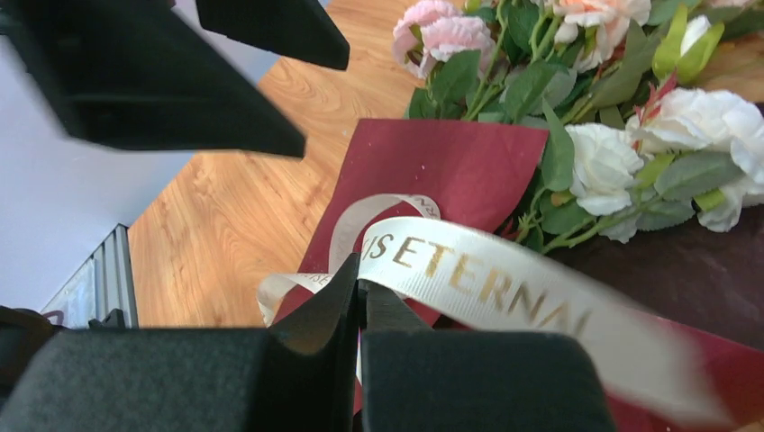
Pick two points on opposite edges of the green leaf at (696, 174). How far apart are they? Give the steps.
Real size: about 2.1 cm
Edges: (688, 155), (704, 193)
Size in the image = sqrt((704 - 688)^2 + (193 - 155)^2) = 41 px
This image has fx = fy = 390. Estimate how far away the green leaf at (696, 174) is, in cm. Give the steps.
Distance from the camera = focal length * real size / size in the image = 390 * 2.1 / 41 = 20.0 cm
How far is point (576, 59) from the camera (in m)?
0.28
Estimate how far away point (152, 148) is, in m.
0.15
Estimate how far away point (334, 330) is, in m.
0.08
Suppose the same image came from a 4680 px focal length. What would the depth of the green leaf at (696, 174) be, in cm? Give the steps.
Distance from the camera = focal length * real size / size in the image = 4680 * 2.1 / 41 = 239.7 cm
